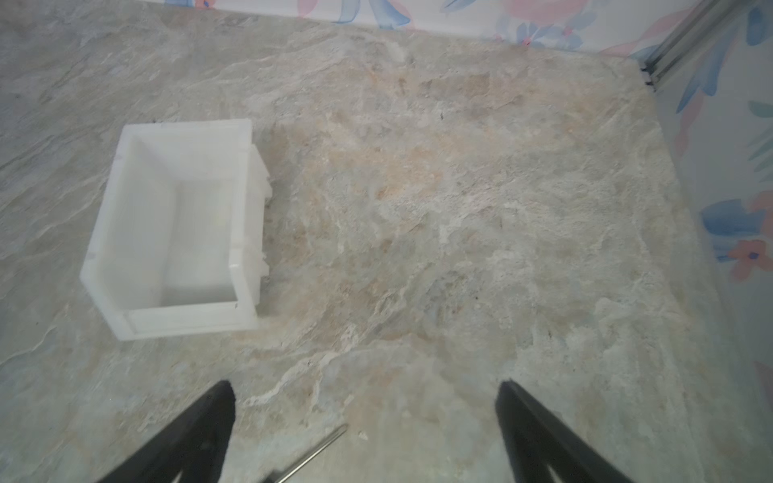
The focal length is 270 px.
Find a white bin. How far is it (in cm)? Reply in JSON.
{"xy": [175, 267], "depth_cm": 28.7}
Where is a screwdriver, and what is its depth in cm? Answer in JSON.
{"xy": [318, 448], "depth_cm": 23.5}
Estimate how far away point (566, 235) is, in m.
0.317
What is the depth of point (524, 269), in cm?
30.1
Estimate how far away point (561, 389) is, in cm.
25.9
